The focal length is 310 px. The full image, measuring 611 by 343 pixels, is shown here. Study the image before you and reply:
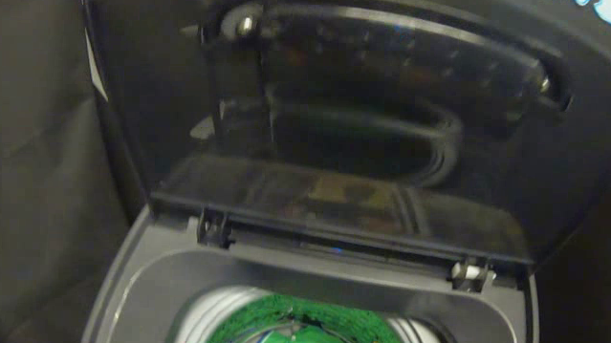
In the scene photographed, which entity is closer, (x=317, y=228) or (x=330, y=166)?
(x=330, y=166)

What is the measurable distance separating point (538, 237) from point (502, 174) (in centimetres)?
9.4

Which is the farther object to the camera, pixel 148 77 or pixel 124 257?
pixel 124 257

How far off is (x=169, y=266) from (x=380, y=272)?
18.8 cm

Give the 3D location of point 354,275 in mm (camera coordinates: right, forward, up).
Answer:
(42, 247, -99)

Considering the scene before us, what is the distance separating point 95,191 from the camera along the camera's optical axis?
21.75 inches

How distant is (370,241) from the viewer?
253 millimetres

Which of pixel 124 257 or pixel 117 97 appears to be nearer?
pixel 117 97

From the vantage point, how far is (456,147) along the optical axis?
179mm

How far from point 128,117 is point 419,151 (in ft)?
0.680

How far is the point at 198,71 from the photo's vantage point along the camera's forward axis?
0.175m

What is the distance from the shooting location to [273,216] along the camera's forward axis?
0.848ft

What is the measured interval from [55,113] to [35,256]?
32.6 centimetres

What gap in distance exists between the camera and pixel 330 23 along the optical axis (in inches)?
5.58

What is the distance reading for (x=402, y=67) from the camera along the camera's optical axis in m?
0.152

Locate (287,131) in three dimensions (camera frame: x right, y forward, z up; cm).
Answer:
(-1.1, 19.8, 3.0)

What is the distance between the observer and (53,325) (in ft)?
1.532
